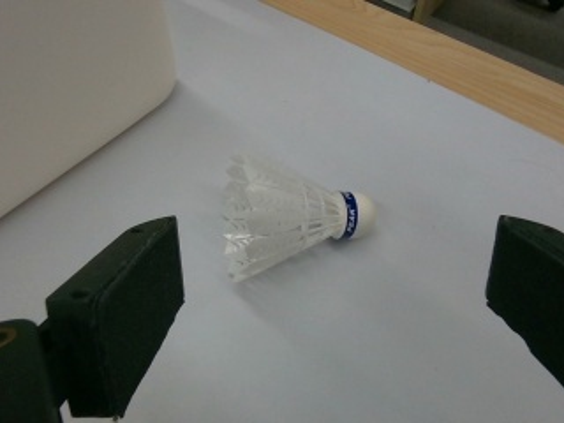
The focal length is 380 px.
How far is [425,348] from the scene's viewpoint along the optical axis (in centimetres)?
18.5

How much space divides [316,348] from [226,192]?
10.3cm

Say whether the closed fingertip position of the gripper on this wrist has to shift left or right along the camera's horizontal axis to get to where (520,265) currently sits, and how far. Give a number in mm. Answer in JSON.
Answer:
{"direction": "right", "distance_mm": 40}

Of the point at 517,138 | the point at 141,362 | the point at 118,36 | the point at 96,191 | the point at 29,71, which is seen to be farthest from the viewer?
the point at 517,138

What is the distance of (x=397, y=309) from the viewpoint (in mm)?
196

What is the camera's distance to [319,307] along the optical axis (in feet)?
0.65

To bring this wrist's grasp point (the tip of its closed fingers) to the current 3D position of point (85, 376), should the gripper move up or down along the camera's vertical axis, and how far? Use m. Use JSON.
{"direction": "down", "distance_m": 0.022}

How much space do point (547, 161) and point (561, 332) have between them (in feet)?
0.71

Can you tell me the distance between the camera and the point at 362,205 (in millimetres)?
202

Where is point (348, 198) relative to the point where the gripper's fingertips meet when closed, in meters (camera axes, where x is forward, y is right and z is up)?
(0.089, 0.020, 0.013)

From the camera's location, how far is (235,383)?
0.18 meters

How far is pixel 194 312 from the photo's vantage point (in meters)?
0.20

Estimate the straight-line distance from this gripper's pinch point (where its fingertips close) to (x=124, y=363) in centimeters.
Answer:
6.3

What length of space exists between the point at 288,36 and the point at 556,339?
0.988 feet

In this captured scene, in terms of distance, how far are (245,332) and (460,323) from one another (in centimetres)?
10.9

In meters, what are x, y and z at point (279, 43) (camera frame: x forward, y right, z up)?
(0.313, -0.002, 0.138)

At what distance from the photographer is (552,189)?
9.22 inches

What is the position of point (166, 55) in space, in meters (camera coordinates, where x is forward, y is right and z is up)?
(0.243, -0.072, 0.098)

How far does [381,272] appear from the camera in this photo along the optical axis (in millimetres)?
207

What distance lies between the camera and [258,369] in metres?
0.18

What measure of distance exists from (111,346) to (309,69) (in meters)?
0.27

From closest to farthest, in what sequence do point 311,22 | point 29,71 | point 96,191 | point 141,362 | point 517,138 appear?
point 141,362 < point 29,71 < point 96,191 < point 517,138 < point 311,22

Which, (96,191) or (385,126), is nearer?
(96,191)

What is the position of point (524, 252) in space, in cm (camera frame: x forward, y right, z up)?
(8.4, 5.5, -0.9)

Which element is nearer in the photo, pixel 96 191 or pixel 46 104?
pixel 46 104

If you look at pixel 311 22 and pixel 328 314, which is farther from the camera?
pixel 311 22

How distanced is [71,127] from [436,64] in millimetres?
288
